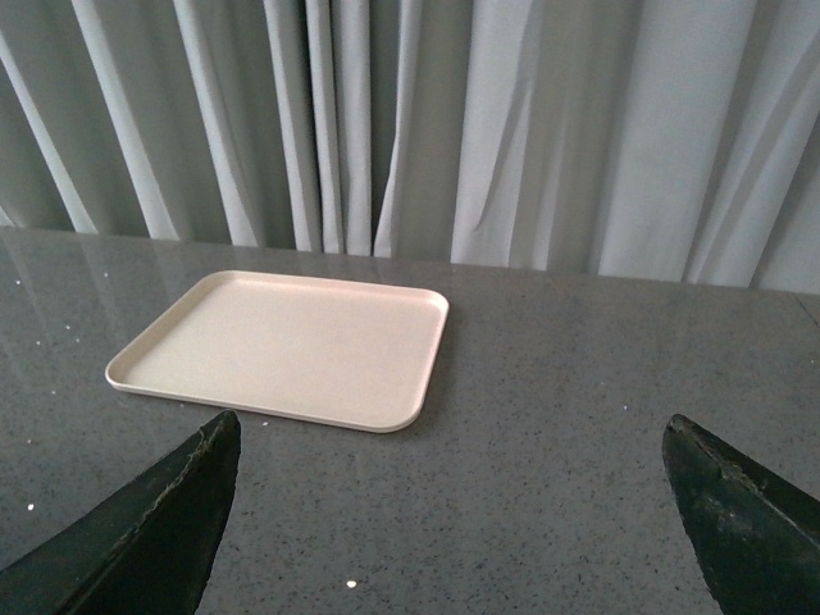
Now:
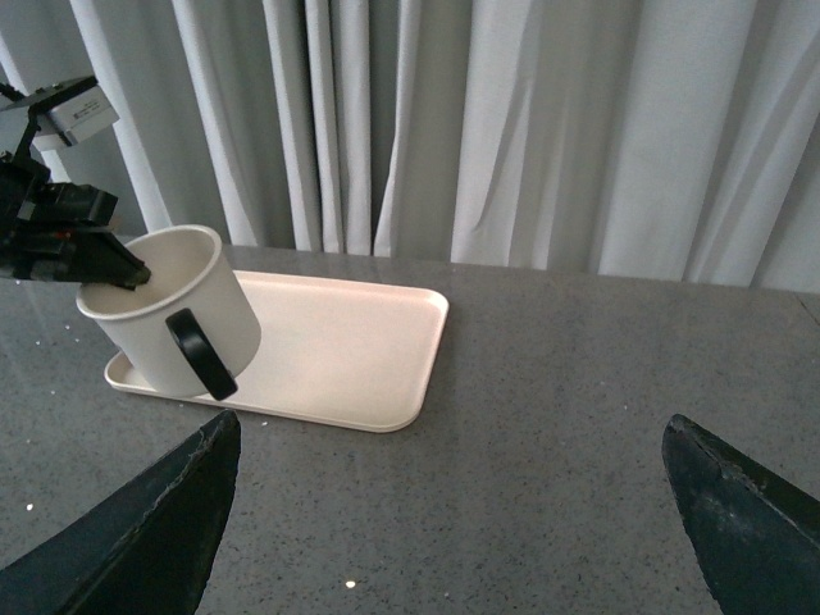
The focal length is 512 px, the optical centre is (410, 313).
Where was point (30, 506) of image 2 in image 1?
[31, 506]
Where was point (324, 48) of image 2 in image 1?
[325, 48]
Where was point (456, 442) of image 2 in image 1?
[457, 442]
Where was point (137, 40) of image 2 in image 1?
[138, 40]
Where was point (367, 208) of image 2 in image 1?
[367, 209]
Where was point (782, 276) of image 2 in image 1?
[781, 277]
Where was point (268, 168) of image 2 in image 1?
[268, 168]
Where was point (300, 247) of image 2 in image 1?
[300, 248]
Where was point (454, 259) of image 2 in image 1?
[454, 260]
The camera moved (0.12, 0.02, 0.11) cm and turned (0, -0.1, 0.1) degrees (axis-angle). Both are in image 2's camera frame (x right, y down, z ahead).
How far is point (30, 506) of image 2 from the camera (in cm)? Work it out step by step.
In image 1: (31, 506)
Lens distortion: small
Without the rotation = (31, 506) rotated by (0, 0.1, -0.1) degrees = (33, 506)
Disparity in x = 33 − 30 = 3 px, too small to triangulate
Depth ≈ 36.6 cm
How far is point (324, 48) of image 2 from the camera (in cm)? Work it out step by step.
In image 1: (325, 48)
Lens distortion: small
Without the rotation = (325, 48) rotated by (0, 0.1, -0.1) degrees = (325, 48)
Disparity in x = 325 − 324 = 1 px, too small to triangulate
Depth ≈ 56.1 cm
